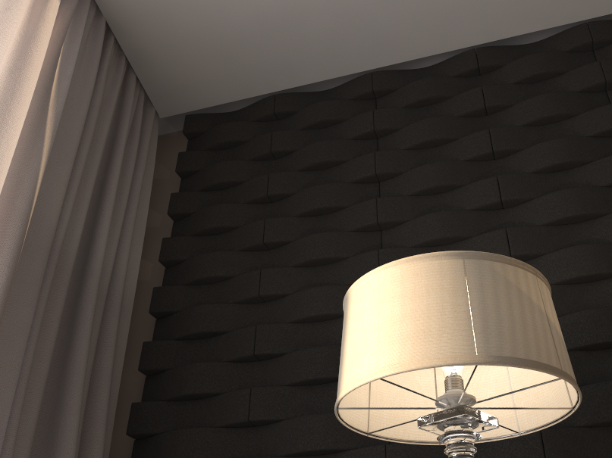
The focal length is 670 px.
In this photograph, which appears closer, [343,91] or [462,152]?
[462,152]

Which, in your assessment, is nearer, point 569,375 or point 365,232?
point 569,375

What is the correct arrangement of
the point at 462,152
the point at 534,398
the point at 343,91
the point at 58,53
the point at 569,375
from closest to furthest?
the point at 569,375
the point at 534,398
the point at 58,53
the point at 462,152
the point at 343,91

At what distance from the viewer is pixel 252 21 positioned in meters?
2.36

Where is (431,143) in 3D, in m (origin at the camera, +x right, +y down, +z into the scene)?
(0.43, -0.30, 2.26)

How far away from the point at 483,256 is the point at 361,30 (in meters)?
1.40

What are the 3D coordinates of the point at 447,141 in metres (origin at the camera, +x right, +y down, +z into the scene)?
(0.49, -0.30, 2.25)

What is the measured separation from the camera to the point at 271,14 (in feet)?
7.64

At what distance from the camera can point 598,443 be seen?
5.24 ft

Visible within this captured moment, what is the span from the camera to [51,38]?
2079 mm

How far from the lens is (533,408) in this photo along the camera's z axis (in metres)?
1.27

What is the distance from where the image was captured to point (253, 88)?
2643 millimetres

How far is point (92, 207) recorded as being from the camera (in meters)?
2.27

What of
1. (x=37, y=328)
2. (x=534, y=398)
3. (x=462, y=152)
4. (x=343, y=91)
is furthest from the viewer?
(x=343, y=91)

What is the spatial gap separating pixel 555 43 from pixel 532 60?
129mm

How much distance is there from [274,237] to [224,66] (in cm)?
73

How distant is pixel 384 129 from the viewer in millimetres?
2361

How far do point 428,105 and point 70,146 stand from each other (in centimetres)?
121

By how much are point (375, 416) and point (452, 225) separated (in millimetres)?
787

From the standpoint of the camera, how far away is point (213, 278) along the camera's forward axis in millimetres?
2280

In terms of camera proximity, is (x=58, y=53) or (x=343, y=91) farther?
(x=343, y=91)

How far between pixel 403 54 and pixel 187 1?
2.62 feet

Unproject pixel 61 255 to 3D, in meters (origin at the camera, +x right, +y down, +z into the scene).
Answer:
(-0.71, 0.08, 2.02)
